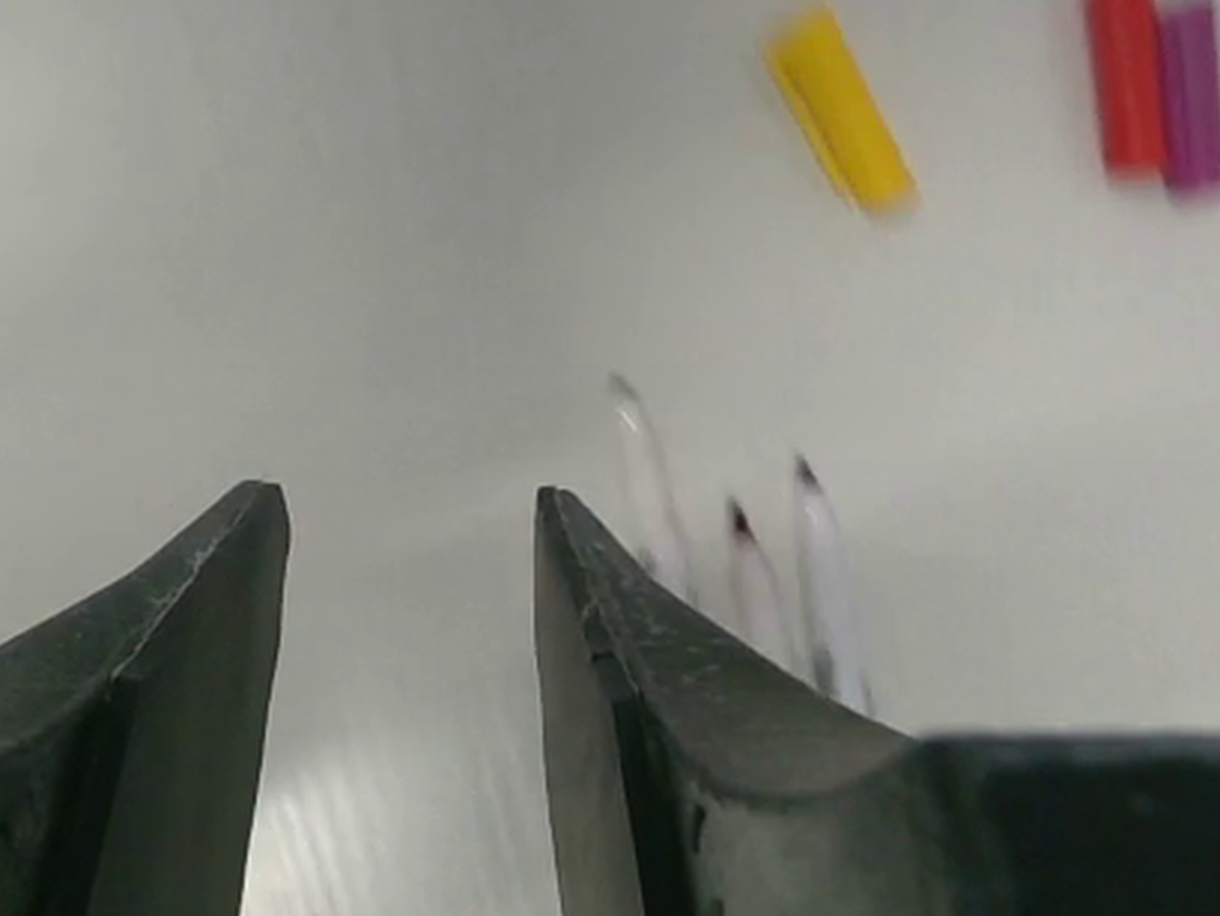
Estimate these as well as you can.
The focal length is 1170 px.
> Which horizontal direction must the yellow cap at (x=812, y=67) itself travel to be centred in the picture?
Left.
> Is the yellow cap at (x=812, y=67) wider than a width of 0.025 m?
No.
